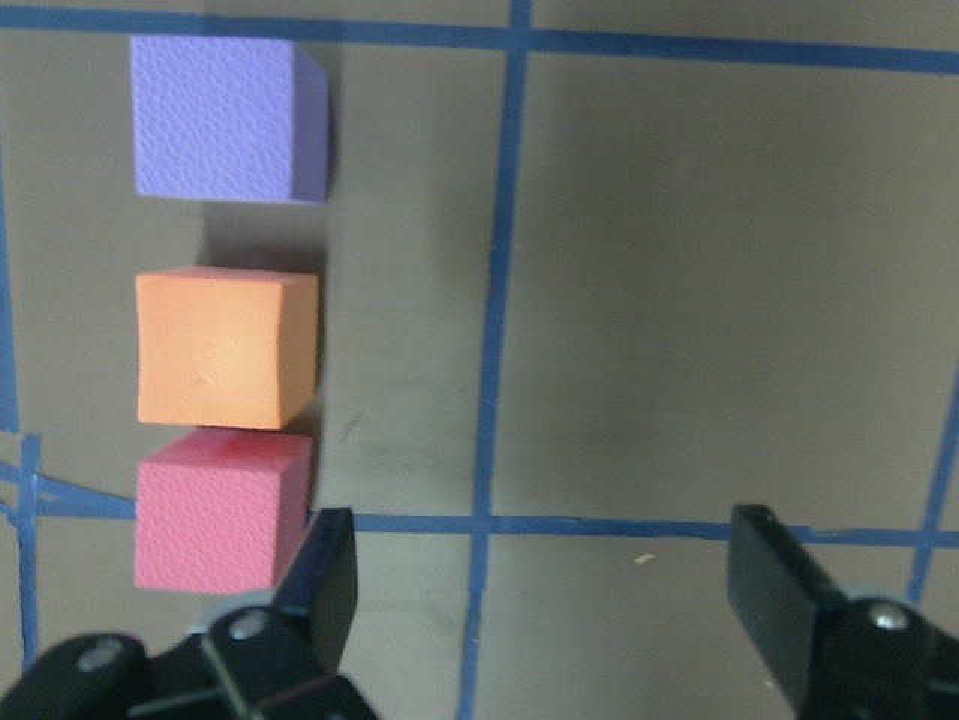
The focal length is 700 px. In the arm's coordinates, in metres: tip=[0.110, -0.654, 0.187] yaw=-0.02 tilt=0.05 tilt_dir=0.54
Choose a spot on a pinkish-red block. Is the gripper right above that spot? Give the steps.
Pinkish-red block: pixel (221, 498)
Where the gripper would land: (507, 365)
Offset right in the picture ≈ -0.126 m
Offset up in the picture ≈ -0.045 m
Picture right, in the arm's axes = (cos(yaw), sin(yaw)) = (cos(-0.02), sin(-0.02)) = (1.000, -0.020)
Picture up, in the arm's axes = (-sin(yaw), cos(yaw)) = (0.020, 1.000)
Move = offset right * picture right + offset up * picture up = -0.126 * (1.000, -0.020) + (-0.045) * (0.020, 1.000) = (-0.127, -0.042) m
Target = tip + move = (0.110, -0.654) + (-0.127, -0.042) = (-0.017, -0.696) m
Distance to move = sqrt((-0.127)^2 + (-0.042)^2) = 0.134 m
Lined up (within 0.02 m)? 0.134 >= 0.02, so no
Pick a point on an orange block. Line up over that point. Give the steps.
Orange block: pixel (228, 336)
Where the gripper would land: (507, 365)
Offset right in the picture ≈ -0.115 m
Offset up in the picture ≈ 0.027 m
Picture right, in the arm's axes = (cos(yaw), sin(yaw)) = (cos(-0.02), sin(-0.02)) = (1.000, -0.020)
Picture up, in the arm's axes = (-sin(yaw), cos(yaw)) = (0.020, 1.000)
Move = offset right * picture right + offset up * picture up = -0.115 * (1.000, -0.020) + 0.027 * (0.020, 1.000) = (-0.114, 0.029) m
Target = tip + move = (0.110, -0.654) + (-0.114, 0.029) = (-0.004, -0.625) m
Distance to move = sqrt((-0.114)^2 + 0.029^2) = 0.118 m
Lined up already (within 0.02 m)? 0.118 >= 0.02, so no
